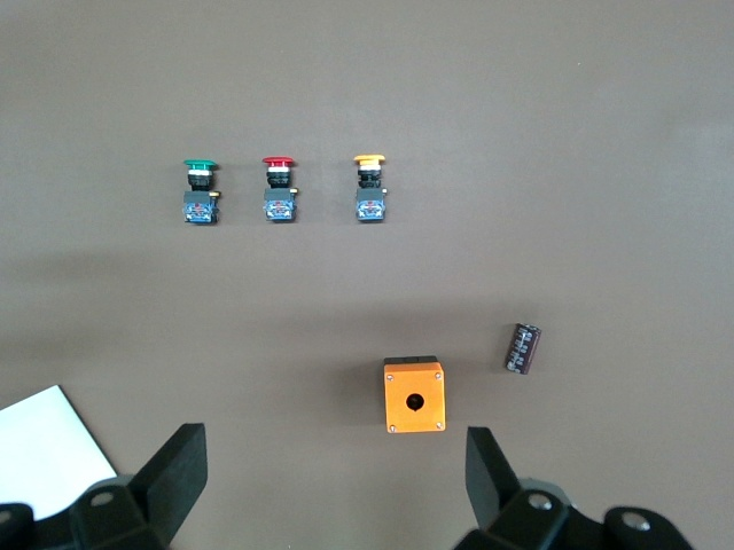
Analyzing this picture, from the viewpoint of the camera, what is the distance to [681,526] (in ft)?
2.047

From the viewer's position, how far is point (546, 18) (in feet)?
1.786

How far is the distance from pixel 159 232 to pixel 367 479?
1.459ft

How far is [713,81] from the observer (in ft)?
1.803

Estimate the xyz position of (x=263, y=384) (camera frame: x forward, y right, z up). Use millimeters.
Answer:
(611, -147, -149)

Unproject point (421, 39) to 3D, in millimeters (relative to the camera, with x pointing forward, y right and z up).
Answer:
(550, 64, 296)

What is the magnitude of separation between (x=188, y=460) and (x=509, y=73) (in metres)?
0.570

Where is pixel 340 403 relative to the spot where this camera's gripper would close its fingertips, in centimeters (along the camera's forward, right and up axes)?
(44.8, -3.1, -11.6)

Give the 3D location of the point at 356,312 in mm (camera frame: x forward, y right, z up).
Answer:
(596, -19, -48)

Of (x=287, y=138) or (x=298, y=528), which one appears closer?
(x=287, y=138)

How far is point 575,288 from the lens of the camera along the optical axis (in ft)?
1.921

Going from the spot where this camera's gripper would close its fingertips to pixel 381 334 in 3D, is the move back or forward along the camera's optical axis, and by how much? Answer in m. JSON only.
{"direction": "forward", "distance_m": 0.435}

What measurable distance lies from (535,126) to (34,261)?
2.253ft

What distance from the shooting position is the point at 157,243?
0.590 metres

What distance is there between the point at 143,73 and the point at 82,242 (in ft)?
0.777

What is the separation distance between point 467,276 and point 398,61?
0.288 meters

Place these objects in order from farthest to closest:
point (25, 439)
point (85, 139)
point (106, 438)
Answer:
point (106, 438)
point (85, 139)
point (25, 439)

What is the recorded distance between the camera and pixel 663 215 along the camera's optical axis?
1.874ft

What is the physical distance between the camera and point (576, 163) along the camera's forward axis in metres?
0.566

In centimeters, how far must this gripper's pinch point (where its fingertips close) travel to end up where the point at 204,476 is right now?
4.9

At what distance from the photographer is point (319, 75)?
558 millimetres

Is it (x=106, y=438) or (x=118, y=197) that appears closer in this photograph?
(x=118, y=197)

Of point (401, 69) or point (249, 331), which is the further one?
point (249, 331)

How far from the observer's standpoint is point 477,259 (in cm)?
58.4

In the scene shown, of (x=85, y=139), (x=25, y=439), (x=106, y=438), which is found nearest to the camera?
(x=25, y=439)

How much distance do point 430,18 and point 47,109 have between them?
1.657ft

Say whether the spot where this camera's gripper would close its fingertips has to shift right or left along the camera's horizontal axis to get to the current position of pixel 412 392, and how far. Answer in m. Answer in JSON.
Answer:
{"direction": "right", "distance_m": 0.063}
